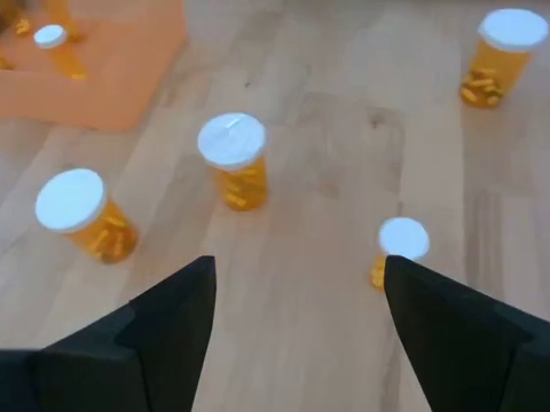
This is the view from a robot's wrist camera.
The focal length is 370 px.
Which way should a wrist camera swing, right or left, to re-center its view from the white cap at pixel column 232, row 139 to the bottle at pixel column 76, row 210?
left
Which direction, right or left, would you tug the bottle at pixel column 76, row 210 to get it nearer the middle of the image?
right
Suppose the photo is turned upside down. Does the white cap at pixel column 232, row 139 end up nearer the top than the bottle at pixel column 76, row 210?
no
